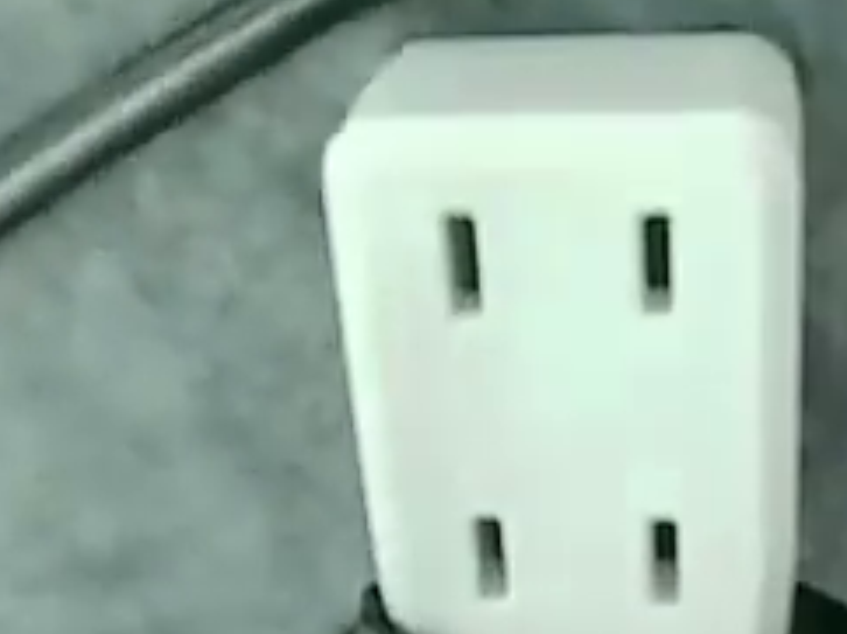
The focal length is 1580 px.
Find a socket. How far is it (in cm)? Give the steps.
Pixel: (561, 394)
Edges: (356, 409), (800, 399)
Span in pixels = sqrt((800 - 356)**2 + (409 - 399)**2) = 444 px
True span ~ 3.0 cm
Distance = focal length * true span / span in pixels = 1580 * 3.0 / 444 = 10.7 cm
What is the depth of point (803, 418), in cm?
12.9
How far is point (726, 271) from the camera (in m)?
0.10
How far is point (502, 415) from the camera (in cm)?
10.5
